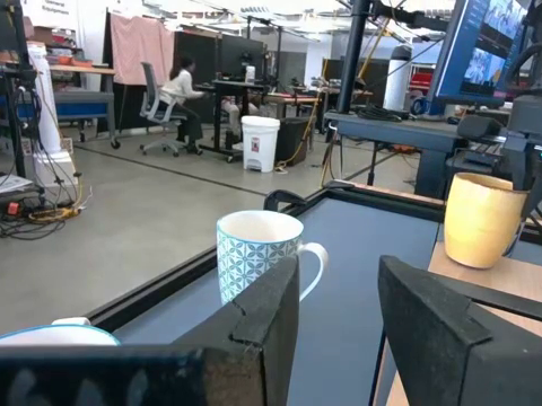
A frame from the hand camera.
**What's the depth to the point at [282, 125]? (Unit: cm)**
Roughly 372.8 cm.

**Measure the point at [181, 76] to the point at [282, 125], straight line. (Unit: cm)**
Roughly 110.1 cm.

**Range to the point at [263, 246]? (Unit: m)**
Roughly 0.314 m.

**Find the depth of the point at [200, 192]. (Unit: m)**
Roughly 3.107 m.

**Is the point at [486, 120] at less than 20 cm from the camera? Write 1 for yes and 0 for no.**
0

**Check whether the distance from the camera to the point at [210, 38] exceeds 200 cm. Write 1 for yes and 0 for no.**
1

